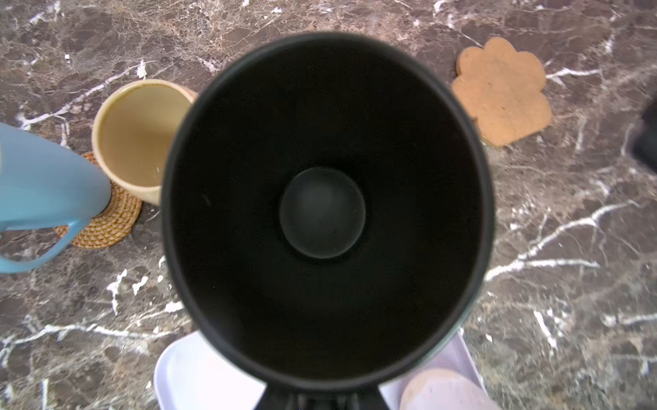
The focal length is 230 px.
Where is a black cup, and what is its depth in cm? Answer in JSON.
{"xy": [327, 191], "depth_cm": 15.2}
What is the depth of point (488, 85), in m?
0.276
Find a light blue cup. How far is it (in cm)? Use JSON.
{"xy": [55, 190], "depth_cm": 19.8}
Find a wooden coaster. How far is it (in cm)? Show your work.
Position in the image: (498, 84)
Endpoints: (484, 46), (522, 137)
Apparent span = √((522 - 484)² + (137 - 46)²) = 99 px
Actual span ≈ 11.4 cm
Distance = focal length · actual span / apparent span = 230 · 11.4 / 99 = 26.5 cm
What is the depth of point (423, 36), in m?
0.290
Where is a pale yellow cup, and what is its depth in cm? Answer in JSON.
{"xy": [140, 115], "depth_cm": 20.0}
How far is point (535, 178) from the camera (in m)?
0.270
